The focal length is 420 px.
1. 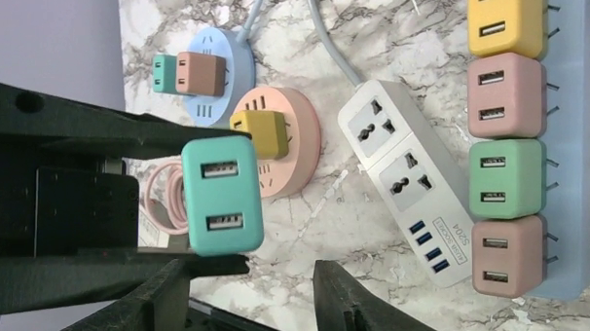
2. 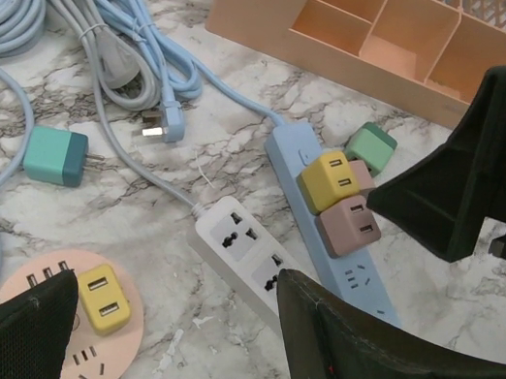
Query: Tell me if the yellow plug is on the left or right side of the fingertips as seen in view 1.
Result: right
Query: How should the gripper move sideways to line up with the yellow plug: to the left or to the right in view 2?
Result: left
